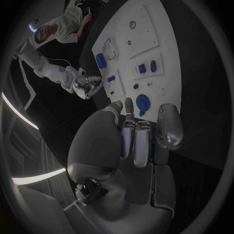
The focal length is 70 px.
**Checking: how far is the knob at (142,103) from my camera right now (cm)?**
24.4 centimeters

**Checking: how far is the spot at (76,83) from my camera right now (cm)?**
25.2 centimeters

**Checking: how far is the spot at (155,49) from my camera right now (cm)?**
13.4 centimeters

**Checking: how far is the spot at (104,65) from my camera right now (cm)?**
29.0 centimeters

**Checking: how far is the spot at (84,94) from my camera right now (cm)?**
25.6 centimeters

